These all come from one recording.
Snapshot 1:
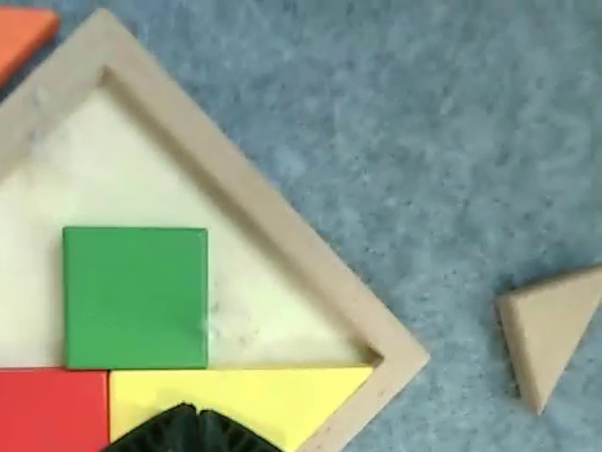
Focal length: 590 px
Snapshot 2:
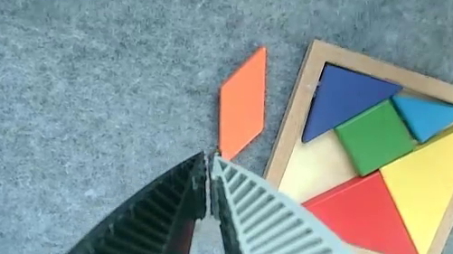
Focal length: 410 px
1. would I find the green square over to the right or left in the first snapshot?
Left.
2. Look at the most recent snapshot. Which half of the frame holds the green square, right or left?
Right.
